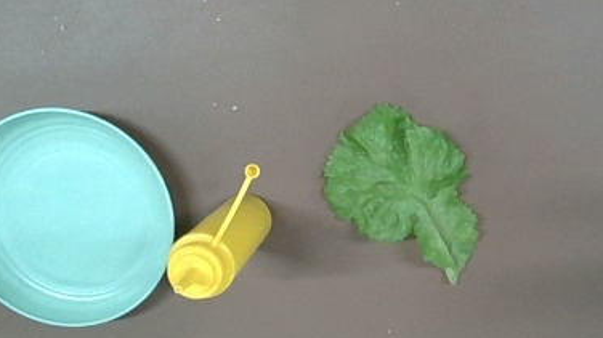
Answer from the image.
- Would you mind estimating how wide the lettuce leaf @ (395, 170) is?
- Roughly 14.2 cm.
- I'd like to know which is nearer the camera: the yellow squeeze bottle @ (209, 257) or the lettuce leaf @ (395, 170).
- The yellow squeeze bottle.
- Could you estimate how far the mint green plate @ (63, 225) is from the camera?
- Roughly 56.4 cm.
